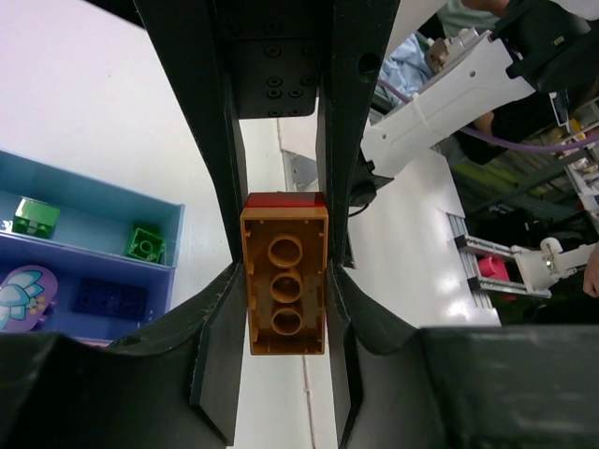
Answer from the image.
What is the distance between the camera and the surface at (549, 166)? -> About 110.3in
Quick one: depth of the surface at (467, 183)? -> About 129.7in
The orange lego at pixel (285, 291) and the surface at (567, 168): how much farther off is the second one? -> About 98.5in
